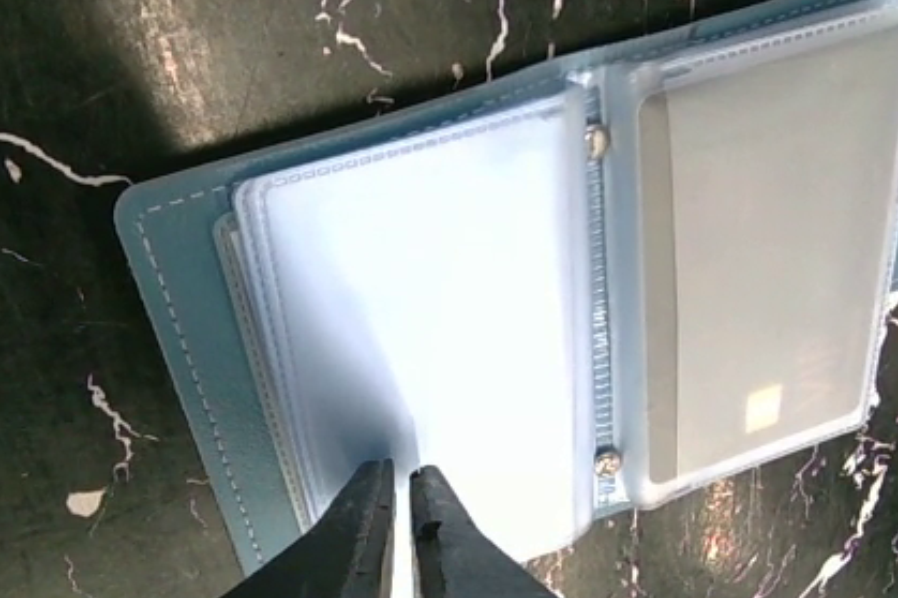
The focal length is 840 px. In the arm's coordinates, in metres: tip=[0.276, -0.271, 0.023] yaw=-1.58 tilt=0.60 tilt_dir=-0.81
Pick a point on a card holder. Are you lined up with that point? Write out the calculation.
Card holder: pixel (176, 268)
Spot straight below the gripper: (399, 480)
Offset right in the picture ≈ -0.032 m
Offset up in the picture ≈ 0.042 m
Picture right, in the arm's axes = (cos(yaw), sin(yaw)) = (cos(-1.58), sin(-1.58)) = (-0.009, -1.000)
Picture up, in the arm's axes = (-sin(yaw), cos(yaw)) = (1.000, -0.009)
Move = offset right * picture right + offset up * picture up = -0.032 * (-0.009, -1.000) + 0.042 * (1.000, -0.009) = (0.042, 0.032) m
New position = tip + move = (0.276, -0.271) + (0.042, 0.032) = (0.318, -0.239) m
Length of the move = sqrt(0.042^2 + 0.032^2) = 0.053 m
Lined up (within 0.02 m)? 0.053 >= 0.02, so no
